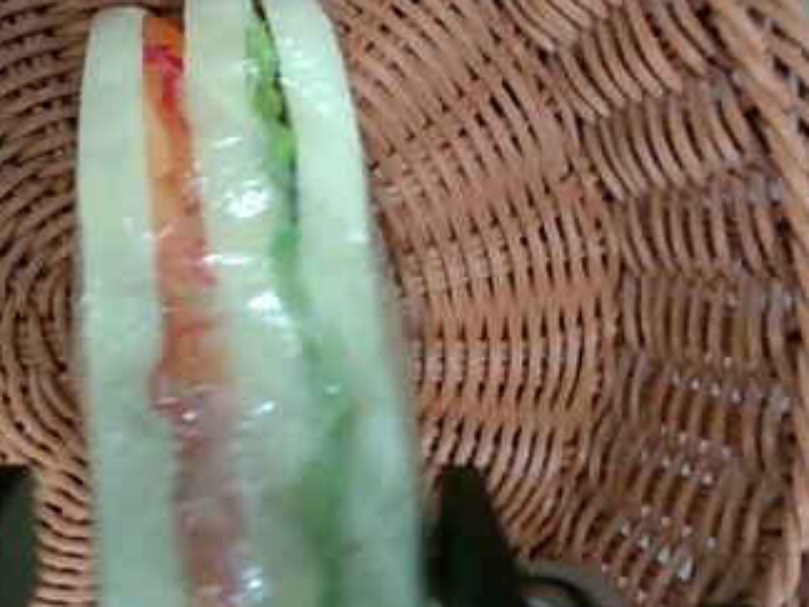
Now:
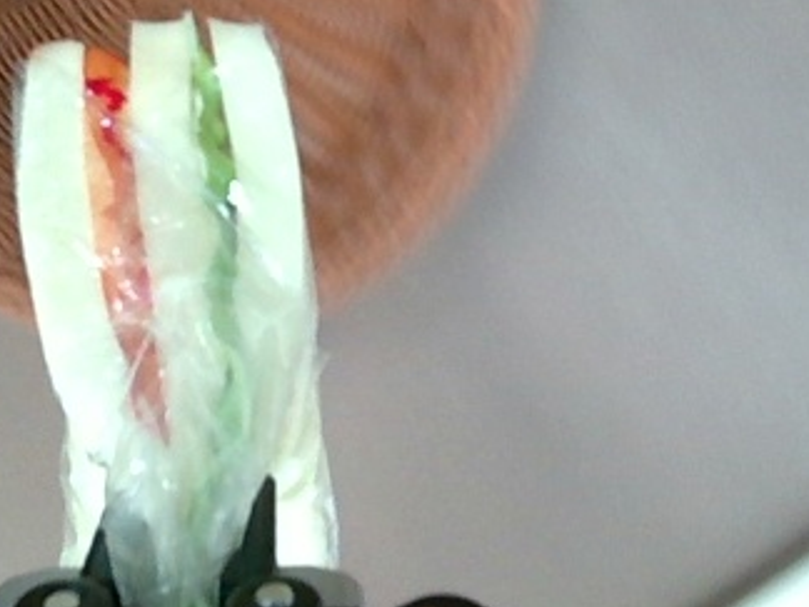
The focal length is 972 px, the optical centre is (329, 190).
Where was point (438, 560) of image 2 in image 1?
out of view
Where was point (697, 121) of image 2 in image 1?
out of view
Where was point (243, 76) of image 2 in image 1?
moved
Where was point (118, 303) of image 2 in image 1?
moved
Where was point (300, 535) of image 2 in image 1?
moved
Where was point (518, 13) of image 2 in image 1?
out of view
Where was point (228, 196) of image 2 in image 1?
moved
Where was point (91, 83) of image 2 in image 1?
moved
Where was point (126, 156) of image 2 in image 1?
moved
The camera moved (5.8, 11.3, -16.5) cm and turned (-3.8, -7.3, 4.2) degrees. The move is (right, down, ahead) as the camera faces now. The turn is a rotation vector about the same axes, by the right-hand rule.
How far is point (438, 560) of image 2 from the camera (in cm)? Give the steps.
In image 1: out of view, so can't triangulate
Depth: about 46.0 cm
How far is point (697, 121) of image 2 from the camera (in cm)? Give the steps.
In image 1: out of view, so can't triangulate
Depth: about 40.1 cm
